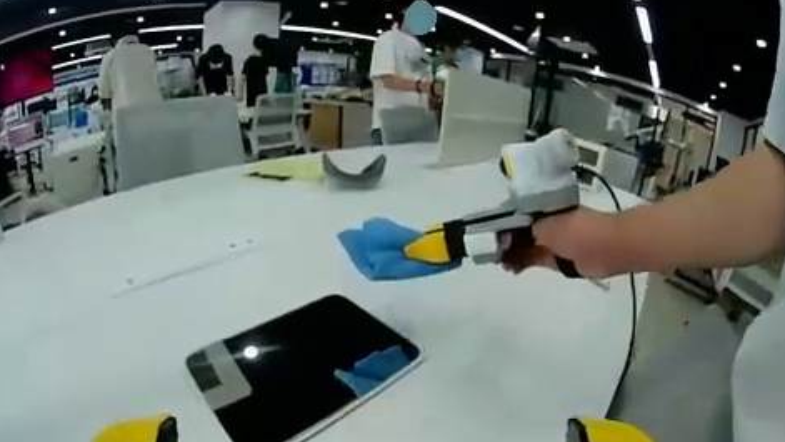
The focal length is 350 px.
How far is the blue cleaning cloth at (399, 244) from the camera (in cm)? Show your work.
Actual size ≈ 5.8 cm
Endpoints: (399, 226), (399, 279)
Size in pixels = 279 - 226 = 53 px
Depth = focal length × actual size / size in pixels = 350 × 5.8 / 53 = 38.3 cm
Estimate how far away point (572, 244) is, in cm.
29.2
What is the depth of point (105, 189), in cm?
215.0
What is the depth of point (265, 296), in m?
0.485
